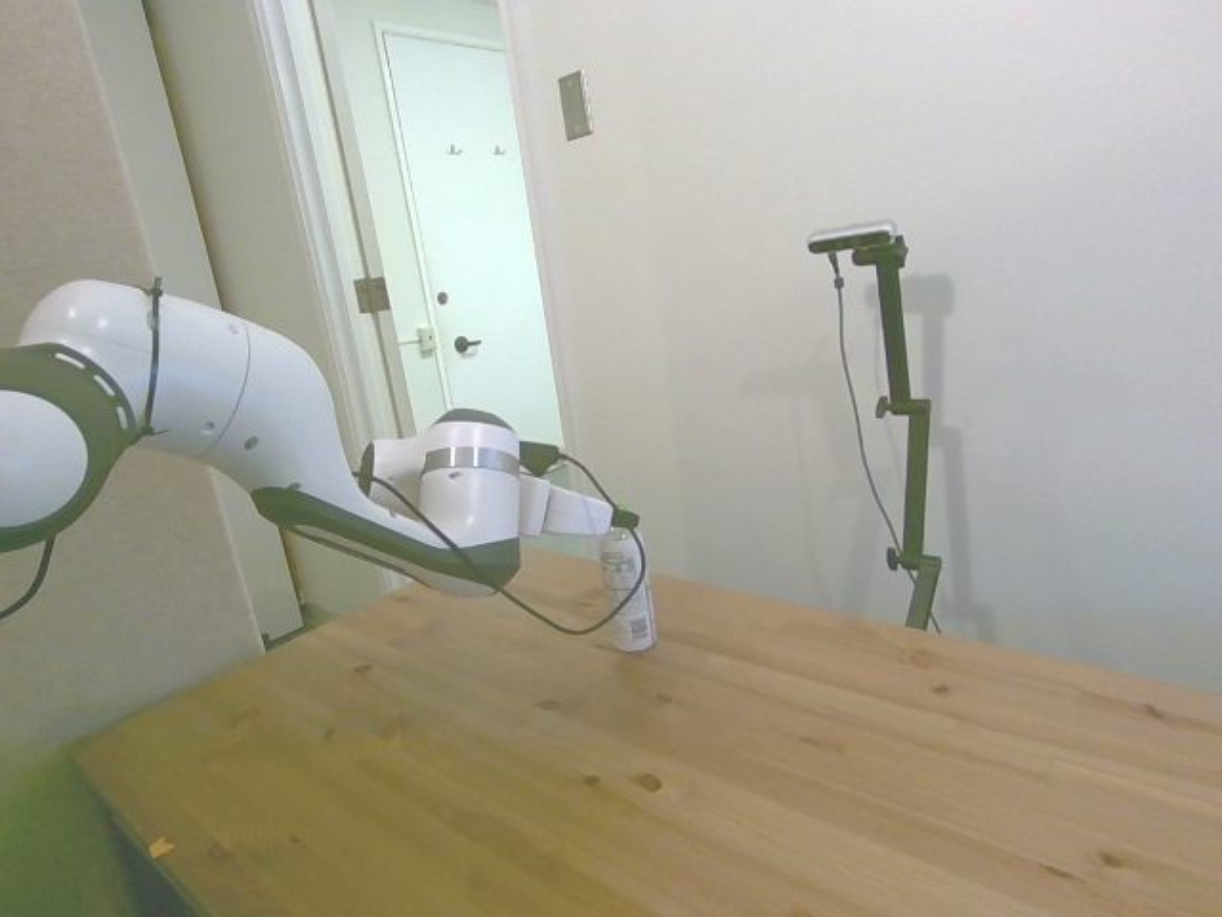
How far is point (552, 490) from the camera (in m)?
0.814
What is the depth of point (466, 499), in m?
0.698
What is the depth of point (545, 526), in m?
0.814
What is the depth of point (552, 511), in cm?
81.1
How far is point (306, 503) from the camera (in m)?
0.568
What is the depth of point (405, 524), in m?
0.639
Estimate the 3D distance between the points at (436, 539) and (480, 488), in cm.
6.8
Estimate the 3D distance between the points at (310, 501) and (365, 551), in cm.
7.7
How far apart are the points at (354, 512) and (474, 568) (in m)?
0.128
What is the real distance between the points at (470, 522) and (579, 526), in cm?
15.9
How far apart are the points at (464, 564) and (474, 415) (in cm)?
14.8
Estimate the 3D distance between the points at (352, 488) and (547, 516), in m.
0.260
